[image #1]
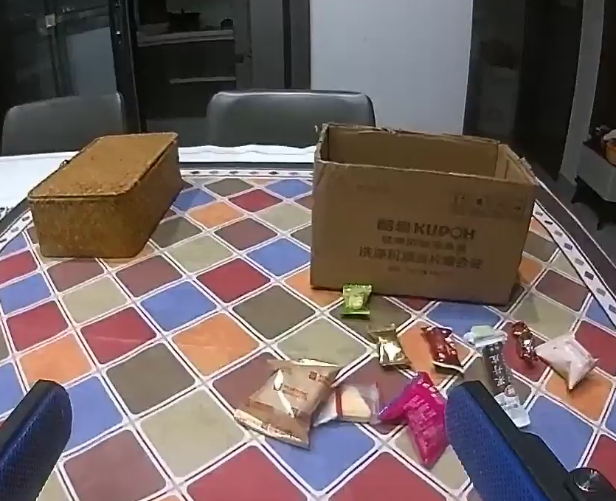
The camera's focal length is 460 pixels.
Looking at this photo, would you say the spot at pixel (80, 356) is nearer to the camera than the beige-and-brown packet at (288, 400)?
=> no
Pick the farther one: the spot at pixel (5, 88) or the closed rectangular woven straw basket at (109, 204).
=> the spot at pixel (5, 88)
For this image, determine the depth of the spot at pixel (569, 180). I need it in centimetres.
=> approximately 261.6 cm
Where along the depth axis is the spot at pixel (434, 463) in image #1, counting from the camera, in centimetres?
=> approximately 32.0 cm
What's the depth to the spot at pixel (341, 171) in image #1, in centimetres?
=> approximately 43.2 cm
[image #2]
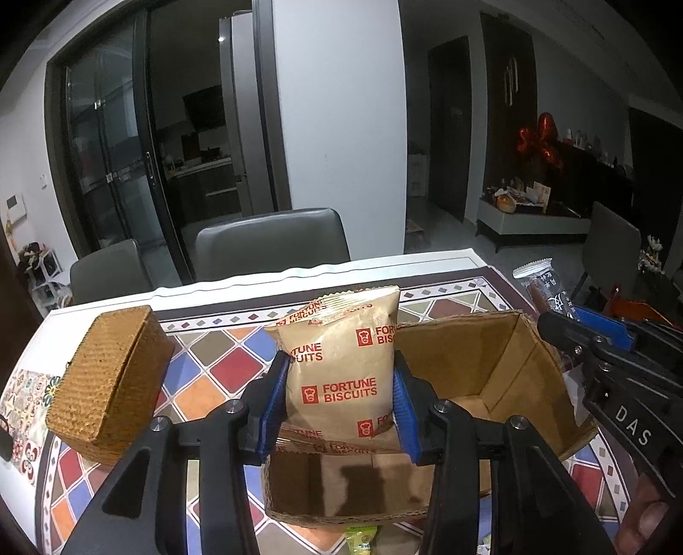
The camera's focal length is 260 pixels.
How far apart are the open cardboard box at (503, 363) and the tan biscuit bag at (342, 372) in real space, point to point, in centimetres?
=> approximately 23.8 cm
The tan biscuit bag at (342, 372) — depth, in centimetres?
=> approximately 9.2 cm
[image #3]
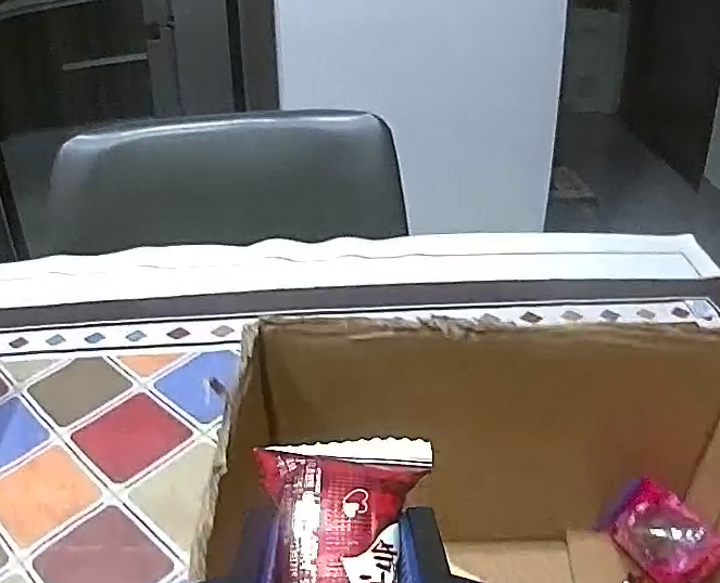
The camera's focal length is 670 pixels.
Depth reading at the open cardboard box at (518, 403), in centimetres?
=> approximately 29.2 cm
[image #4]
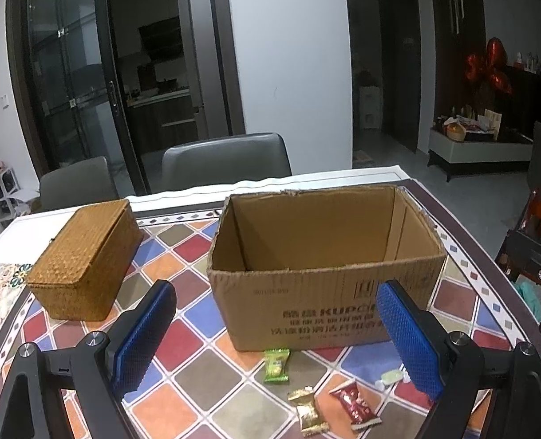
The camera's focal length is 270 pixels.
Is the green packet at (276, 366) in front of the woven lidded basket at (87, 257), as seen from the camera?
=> yes
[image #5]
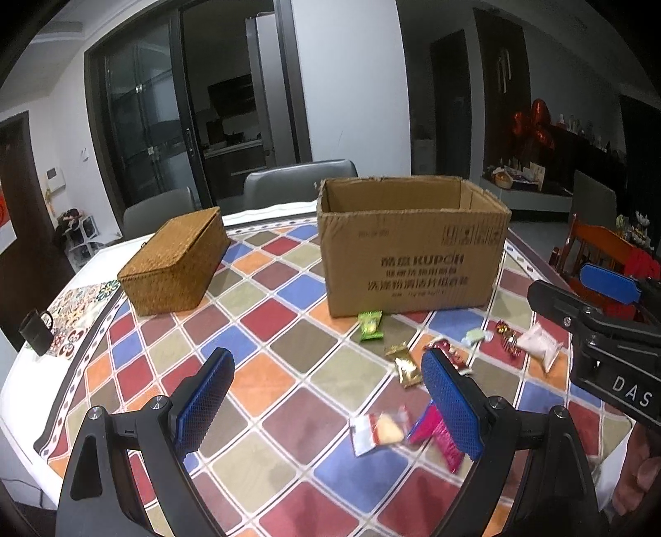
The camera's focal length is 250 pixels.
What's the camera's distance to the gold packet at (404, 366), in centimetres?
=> approximately 26.2 cm
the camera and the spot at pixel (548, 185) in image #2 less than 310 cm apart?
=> yes
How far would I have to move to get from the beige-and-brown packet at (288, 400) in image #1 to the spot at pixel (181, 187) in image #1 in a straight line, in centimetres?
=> approximately 50.5 cm
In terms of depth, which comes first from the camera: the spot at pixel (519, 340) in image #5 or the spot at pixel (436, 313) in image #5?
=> the spot at pixel (519, 340) in image #5
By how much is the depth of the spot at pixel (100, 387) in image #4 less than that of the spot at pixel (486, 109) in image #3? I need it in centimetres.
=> 131.6 cm
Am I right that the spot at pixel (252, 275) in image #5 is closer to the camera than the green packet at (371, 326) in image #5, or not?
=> no
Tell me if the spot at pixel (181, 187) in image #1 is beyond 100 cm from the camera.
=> no
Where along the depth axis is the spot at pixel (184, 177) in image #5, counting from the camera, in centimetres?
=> approximately 144.9 cm
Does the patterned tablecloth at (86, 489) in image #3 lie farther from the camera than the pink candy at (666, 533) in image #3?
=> yes
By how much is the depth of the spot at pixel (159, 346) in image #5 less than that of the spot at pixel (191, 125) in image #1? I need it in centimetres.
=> 306.6 cm
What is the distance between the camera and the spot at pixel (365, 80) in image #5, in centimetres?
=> approximately 106.7 cm
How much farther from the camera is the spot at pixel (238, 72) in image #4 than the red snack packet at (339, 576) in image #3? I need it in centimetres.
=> 112.0 cm
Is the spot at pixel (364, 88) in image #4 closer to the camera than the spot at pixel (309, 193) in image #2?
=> no
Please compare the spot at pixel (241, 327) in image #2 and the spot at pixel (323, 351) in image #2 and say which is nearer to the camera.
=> the spot at pixel (323, 351) in image #2
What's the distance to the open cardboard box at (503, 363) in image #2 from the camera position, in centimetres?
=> approximately 23.8 cm
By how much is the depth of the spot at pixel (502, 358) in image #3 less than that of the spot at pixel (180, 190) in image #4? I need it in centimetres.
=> 47.7 cm
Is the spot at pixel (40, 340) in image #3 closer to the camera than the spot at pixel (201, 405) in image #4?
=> no
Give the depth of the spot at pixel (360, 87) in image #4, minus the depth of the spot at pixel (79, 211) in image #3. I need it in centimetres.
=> 245.4 cm
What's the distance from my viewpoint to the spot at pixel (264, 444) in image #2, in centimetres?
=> approximately 6.3 cm
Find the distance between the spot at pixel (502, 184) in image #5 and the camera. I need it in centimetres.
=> approximately 176.5 cm
